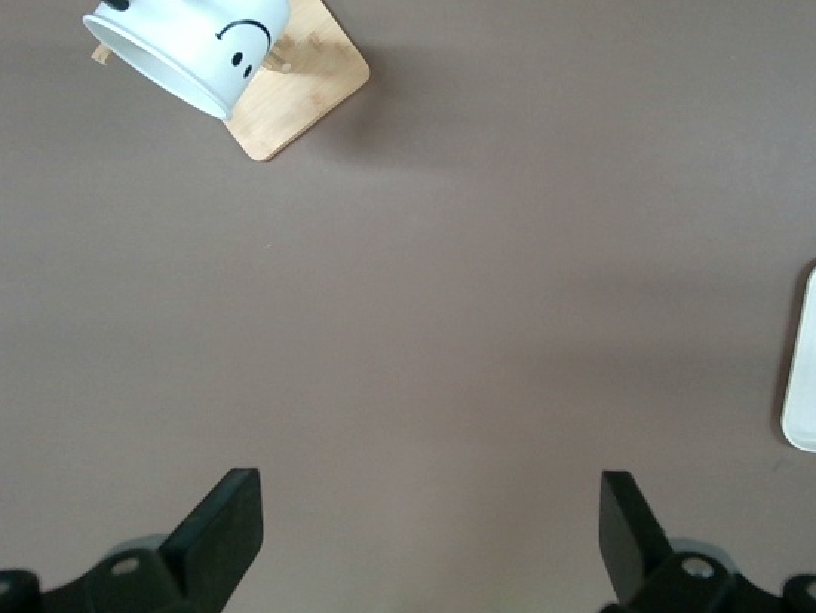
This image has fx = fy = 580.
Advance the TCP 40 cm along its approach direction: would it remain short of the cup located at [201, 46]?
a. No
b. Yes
a
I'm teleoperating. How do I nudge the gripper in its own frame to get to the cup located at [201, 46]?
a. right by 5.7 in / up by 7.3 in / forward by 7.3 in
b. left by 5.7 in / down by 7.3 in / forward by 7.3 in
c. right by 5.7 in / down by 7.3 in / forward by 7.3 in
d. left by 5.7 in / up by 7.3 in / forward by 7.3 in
d
